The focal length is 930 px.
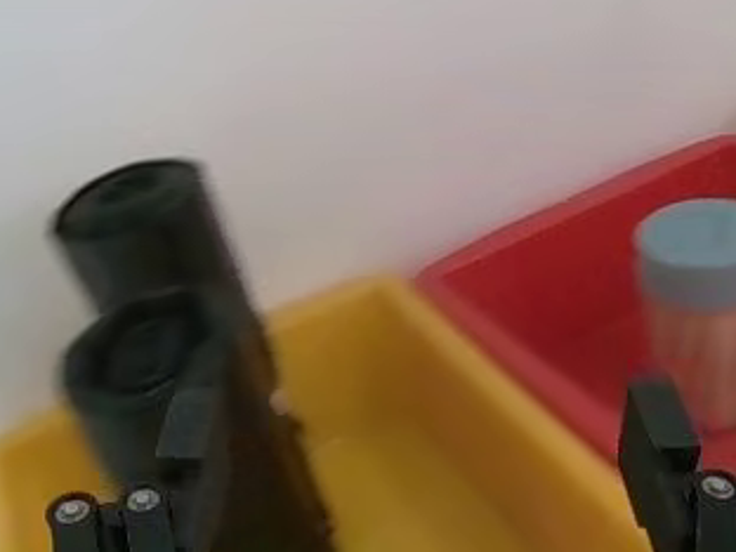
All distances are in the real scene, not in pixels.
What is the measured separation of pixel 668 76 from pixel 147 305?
311mm

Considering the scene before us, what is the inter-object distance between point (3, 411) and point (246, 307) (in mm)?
122

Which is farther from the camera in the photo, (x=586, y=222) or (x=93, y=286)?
(x=586, y=222)

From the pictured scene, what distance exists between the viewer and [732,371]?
0.357 meters

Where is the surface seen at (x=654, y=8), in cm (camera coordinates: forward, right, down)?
(42.6, 13.1, -12.2)

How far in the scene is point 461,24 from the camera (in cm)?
38.4

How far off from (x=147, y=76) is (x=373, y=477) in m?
0.182

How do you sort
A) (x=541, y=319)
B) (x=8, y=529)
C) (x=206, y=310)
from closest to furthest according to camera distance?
(x=206, y=310) < (x=8, y=529) < (x=541, y=319)

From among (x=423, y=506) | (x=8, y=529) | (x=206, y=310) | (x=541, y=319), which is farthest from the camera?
(x=541, y=319)

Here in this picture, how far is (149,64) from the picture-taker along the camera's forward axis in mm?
333

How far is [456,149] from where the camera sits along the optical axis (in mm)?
402

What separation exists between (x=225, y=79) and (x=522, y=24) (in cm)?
13.2

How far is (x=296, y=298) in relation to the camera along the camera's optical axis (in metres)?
0.391

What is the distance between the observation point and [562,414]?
30.4 cm

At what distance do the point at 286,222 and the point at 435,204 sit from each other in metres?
0.069

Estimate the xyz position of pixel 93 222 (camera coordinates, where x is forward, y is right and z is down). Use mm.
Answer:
(274, -80, -15)

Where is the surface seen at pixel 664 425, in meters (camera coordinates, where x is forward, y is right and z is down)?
(0.157, 0.051, 0.026)

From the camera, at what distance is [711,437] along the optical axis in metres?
0.373

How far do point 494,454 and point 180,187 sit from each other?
14.8cm

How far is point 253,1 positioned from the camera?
1.122 feet

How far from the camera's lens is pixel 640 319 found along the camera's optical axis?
441 mm

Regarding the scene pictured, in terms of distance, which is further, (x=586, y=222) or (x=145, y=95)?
(x=586, y=222)

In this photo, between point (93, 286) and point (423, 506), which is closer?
point (93, 286)
